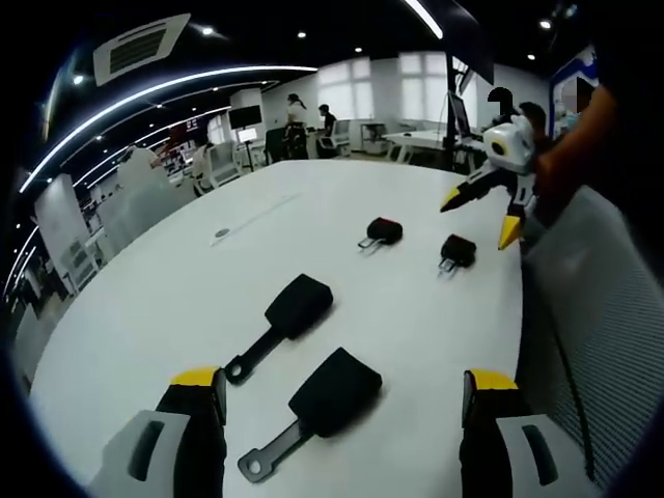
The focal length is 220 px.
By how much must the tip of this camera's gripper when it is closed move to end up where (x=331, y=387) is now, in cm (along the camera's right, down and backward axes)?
(-1.3, 4.1, -4.4)

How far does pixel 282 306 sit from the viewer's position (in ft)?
0.784

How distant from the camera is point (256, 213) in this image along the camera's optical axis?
533 millimetres

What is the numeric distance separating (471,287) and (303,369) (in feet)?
0.769

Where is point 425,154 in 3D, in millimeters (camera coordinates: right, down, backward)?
(1006, -1352, -2287)

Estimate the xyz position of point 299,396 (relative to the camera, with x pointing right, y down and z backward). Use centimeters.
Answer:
(-3.7, 11.1, -15.9)

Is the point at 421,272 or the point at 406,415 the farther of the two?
the point at 421,272

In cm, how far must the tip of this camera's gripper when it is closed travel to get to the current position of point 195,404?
8.4

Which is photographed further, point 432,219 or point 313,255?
point 432,219

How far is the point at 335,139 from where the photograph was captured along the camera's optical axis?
3.652 m

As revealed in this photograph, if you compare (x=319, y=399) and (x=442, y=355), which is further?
(x=442, y=355)

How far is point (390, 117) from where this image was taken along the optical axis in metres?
3.695

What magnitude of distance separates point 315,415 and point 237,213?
566 millimetres

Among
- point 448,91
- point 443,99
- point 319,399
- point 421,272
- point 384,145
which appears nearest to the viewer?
point 319,399

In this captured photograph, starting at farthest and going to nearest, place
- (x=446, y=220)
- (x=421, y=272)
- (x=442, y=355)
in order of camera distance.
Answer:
(x=446, y=220) > (x=421, y=272) > (x=442, y=355)

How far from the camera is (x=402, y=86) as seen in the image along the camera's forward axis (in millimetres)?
3198

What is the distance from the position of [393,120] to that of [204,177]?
3.650 m

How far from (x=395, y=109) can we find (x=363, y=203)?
174.50 inches

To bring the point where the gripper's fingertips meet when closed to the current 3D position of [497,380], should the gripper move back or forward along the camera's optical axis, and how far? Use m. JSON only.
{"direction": "back", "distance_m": 0.042}

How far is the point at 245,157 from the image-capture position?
139.91 inches

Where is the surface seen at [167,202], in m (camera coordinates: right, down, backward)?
(-0.908, -0.324, -0.833)

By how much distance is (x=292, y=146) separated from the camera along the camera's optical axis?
284.5 cm

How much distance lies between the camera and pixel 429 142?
1.703 meters

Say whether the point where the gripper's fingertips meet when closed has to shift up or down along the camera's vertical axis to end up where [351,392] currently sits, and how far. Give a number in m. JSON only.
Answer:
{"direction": "down", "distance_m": 0.043}

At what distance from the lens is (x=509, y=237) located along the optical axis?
0.216 meters

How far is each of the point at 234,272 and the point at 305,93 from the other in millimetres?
5937

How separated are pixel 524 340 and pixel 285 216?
0.505 meters
